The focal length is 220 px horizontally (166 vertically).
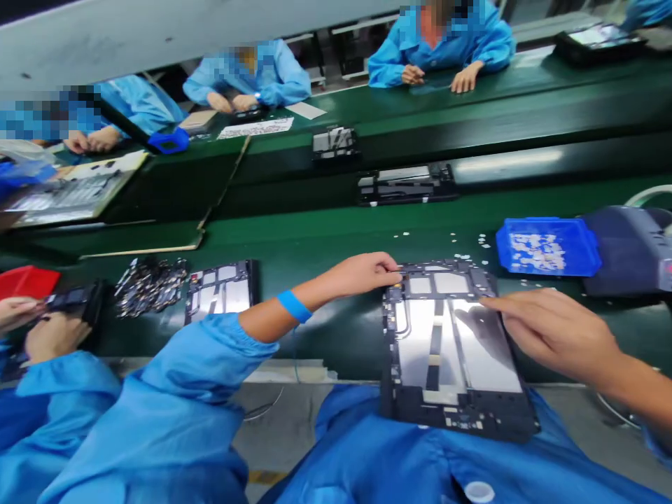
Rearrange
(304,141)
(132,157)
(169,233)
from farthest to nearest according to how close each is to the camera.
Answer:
(132,157) > (304,141) > (169,233)

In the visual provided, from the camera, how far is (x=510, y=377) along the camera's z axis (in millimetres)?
263

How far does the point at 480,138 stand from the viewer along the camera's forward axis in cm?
59.6

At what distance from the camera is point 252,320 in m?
0.275

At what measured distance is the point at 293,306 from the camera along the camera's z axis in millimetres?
283

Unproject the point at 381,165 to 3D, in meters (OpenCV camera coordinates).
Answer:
(0.131, -0.323, 0.624)

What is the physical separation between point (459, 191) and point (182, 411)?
2.208ft

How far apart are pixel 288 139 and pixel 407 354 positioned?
3.087 feet

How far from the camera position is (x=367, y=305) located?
55.5 cm

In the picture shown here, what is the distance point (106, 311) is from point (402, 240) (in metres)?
0.789

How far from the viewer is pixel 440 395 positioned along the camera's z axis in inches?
10.10

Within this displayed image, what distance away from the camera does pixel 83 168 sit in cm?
111.6

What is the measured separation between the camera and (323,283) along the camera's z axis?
30.0 centimetres

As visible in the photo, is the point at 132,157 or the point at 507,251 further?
the point at 132,157

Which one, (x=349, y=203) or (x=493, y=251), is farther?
(x=349, y=203)

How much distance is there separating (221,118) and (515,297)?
1.358 meters

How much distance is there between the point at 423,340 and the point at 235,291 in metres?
0.406

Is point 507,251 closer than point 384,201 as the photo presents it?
Yes

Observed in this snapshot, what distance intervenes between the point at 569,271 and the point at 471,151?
0.458m

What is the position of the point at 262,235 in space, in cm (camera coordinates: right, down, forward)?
(-19.5, -5.9, 61.0)

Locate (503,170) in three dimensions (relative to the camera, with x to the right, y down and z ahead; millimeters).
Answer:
(428, -273, 537)

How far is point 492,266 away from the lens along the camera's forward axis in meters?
0.428

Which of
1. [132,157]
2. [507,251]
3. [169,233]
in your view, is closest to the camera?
[507,251]
